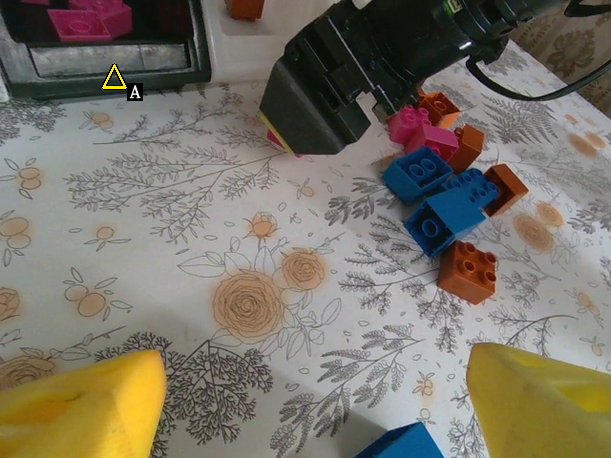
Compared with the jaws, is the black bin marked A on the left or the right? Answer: For the black bin marked A, it's left.
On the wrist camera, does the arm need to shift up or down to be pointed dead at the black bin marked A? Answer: Needs to go up.
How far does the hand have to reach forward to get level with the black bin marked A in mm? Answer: 183 millimeters forward.
